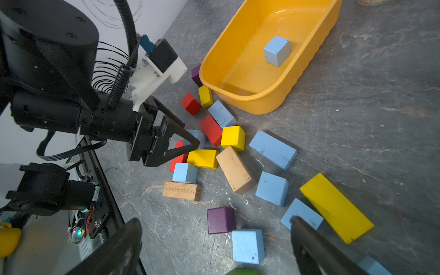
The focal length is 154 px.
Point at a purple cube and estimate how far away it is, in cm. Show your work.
Location: (220, 219)
Opposite edges: (208, 221), (235, 218)
Apparent size = sqrt((235 - 208)**2 + (221 - 218)**2) = 27 px
True size ~ 3.8 cm
Depth = focal length * true size / apparent size = 154 * 3.8 / 27 = 21.7 cm
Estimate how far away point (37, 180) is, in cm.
30.5
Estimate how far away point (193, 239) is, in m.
0.239
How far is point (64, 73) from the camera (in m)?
0.129
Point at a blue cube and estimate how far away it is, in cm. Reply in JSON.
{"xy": [248, 246], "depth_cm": 17.5}
